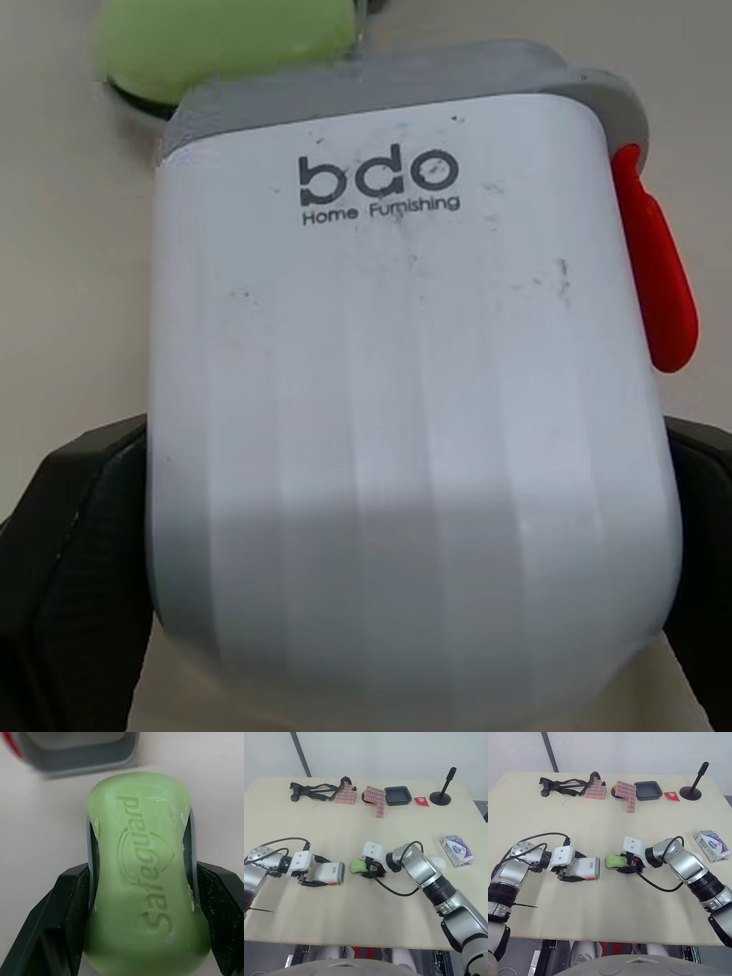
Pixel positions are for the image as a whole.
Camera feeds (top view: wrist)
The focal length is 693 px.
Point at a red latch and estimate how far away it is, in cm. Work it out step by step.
Location: (652, 261)
Edge pixels: (633, 146), (681, 368)
Size in the image = √((681 - 633)² + (368 - 146)²) = 227 px
True size ≈ 3.3 cm
Depth = focal length · true size / size in the image = 693 · 3.3 / 227 = 10.1 cm
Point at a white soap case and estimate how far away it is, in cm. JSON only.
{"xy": [405, 432], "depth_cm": 7.4}
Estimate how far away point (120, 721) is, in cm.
7.3
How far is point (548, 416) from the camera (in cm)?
7.3
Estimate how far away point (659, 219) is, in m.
0.10
